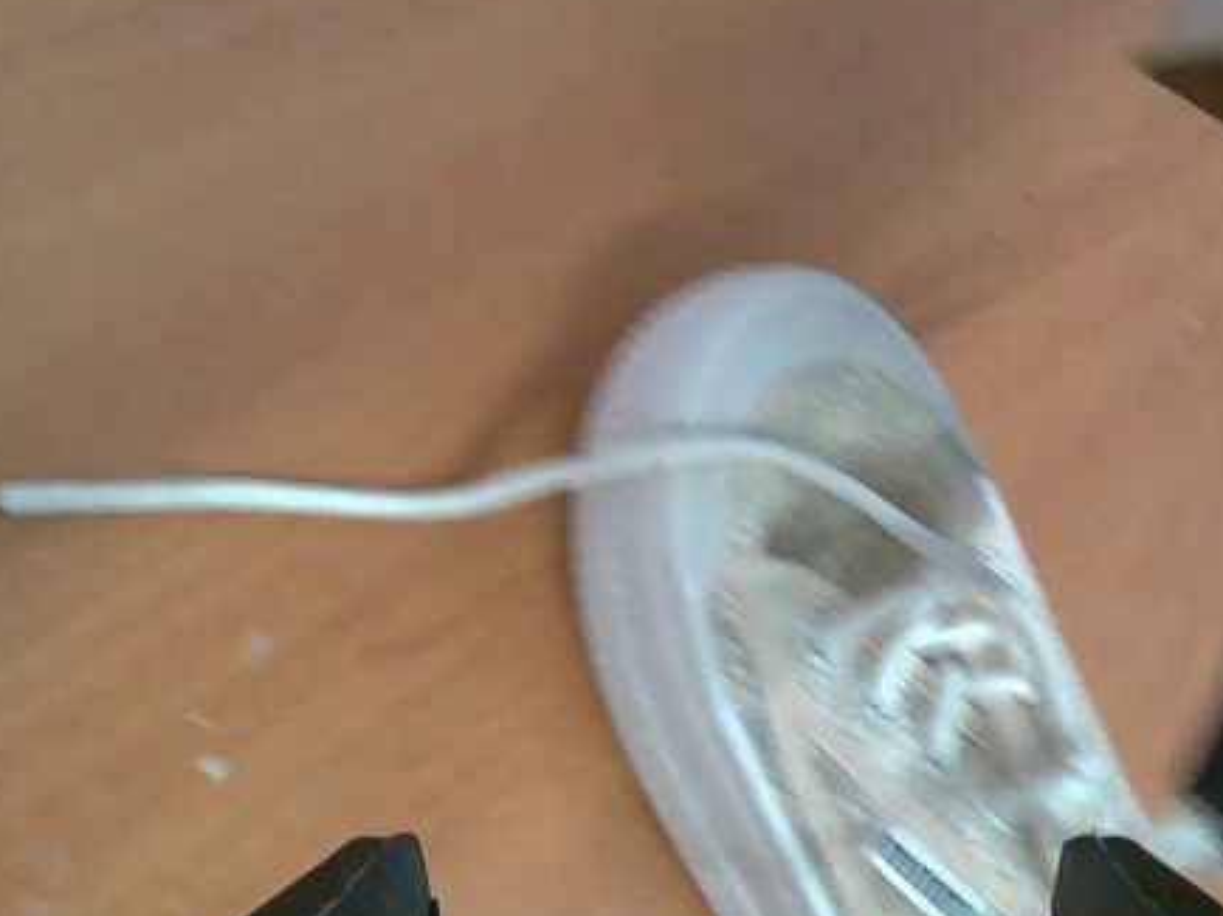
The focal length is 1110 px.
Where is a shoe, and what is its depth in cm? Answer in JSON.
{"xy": [863, 734], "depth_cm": 21.9}
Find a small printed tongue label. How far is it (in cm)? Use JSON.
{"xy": [900, 855], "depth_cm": 20.8}
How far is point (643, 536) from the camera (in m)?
0.227
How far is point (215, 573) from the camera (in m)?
0.227
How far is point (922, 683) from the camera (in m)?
0.224
